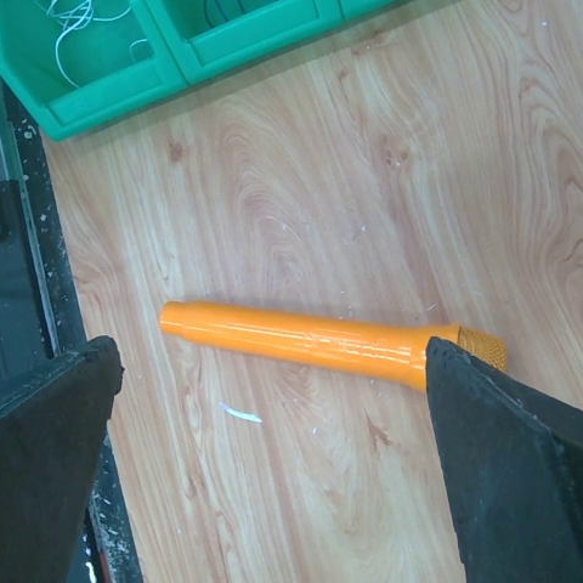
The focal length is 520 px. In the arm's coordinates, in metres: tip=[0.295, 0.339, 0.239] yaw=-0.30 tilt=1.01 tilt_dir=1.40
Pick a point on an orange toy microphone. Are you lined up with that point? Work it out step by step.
Orange toy microphone: at (377, 351)
Spot straight below the gripper: (342, 350)
Error right in the image ~ 0.022 m
Error up in the image ~ -0.001 m
Image right, in the arm's axes = (cos(yaw), sin(yaw)) = (cos(-0.30), sin(-0.30)) = (0.955, -0.296)
Image up, in the arm's axes = (-sin(yaw), cos(yaw)) = (0.296, 0.955)
Move = error right * image right + error up * image up = 0.022 * (0.955, -0.296) + (-0.001) * (0.296, 0.955) = (0.021, -0.007) m
Goal = tip + move = (0.295, 0.339) + (0.021, -0.007) = (0.316, 0.332) m
Distance to move = sqrt(0.021**2 + (-0.007)**2) = 0.022 m
Lined up (within 0.02 m)? 0.022 >= 0.02, so no
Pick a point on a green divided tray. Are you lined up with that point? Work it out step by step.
Green divided tray: at (143, 67)
Spot straight below the gripper: (342, 350)
Error right in the image ~ -0.139 m
Error up in the image ~ 0.203 m
Image right, in the arm's axes = (cos(yaw), sin(yaw)) = (cos(-0.30), sin(-0.30)) = (0.955, -0.296)
Image up, in the arm's axes = (-sin(yaw), cos(yaw)) = (0.296, 0.955)
Move = error right * image right + error up * image up = -0.139 * (0.955, -0.296) + 0.203 * (0.296, 0.955) = (-0.073, 0.235) m
Goal = tip + move = (0.295, 0.339) + (-0.073, 0.235) = (0.222, 0.574) m
Distance to move = sqrt((-0.073)**2 + 0.235**2) = 0.246 m
Lined up (within 0.02 m)? 0.246 >= 0.02, so no
